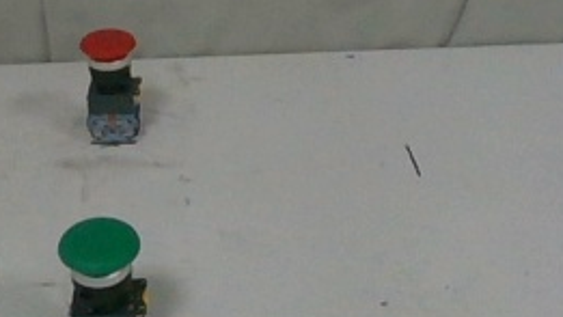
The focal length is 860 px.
> If the red-capped button at (102,46) were knocked straight sideways toward the closer of the photo's left and right edges, which edge would it head for, right or left?
Left
> If detections are sorted by top-left-origin y in ascending order, which comes first, the red-capped button at (102,46) or the green button at (98,246)?
The red-capped button
> Pushing it away from the image centre, which direction does the red-capped button at (102,46) go: right or left?
Left
> If the rule is 'grab the green button at (98,246) unless it is farther from the camera than the red-capped button at (102,46)', should the green button at (98,246) be grabbed?
Yes
> After mirroring the image top-to-bottom, which would appear higher, the green button at (98,246) or the red-capped button at (102,46)?
The green button
